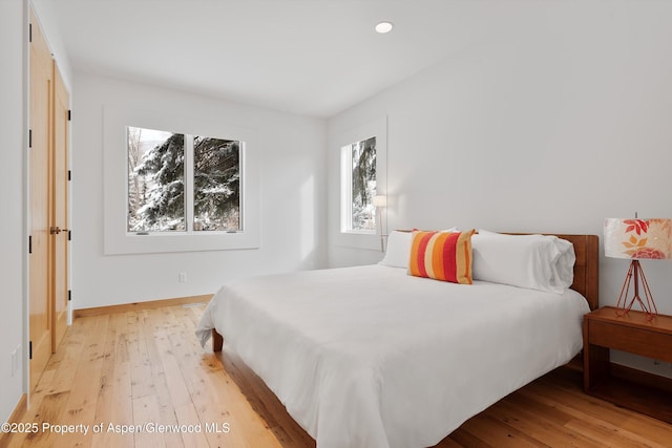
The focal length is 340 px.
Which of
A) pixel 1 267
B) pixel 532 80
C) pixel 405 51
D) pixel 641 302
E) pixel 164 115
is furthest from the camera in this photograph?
pixel 164 115

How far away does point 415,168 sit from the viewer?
3764 millimetres

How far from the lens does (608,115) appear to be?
7.45ft

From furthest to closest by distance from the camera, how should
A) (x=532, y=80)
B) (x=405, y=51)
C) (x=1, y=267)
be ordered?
(x=405, y=51) > (x=532, y=80) > (x=1, y=267)

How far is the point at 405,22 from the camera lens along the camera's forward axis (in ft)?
9.09

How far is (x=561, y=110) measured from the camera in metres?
2.51

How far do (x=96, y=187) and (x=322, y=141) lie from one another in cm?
311

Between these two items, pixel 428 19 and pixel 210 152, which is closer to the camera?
pixel 428 19

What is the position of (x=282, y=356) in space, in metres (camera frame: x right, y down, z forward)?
(-0.25, 0.62, 1.59)

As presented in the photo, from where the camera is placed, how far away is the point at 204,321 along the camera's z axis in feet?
8.64

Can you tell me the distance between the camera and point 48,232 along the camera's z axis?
251 cm

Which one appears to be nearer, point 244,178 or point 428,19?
point 428,19

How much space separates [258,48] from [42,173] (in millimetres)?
2043

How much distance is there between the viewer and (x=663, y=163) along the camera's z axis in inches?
80.3

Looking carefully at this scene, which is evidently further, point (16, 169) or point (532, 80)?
point (532, 80)

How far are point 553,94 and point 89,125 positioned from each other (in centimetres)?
450

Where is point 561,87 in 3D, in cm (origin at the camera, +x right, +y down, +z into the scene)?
(168, -102, 251)

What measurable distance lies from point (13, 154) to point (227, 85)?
2.68 metres

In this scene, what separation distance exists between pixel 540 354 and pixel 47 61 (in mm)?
3799

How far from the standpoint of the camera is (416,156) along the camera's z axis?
3.75m

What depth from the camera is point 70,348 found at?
2.75 meters

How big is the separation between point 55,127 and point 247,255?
2.54 metres

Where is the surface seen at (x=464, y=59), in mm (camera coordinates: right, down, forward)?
(1231, -1578, 3219)
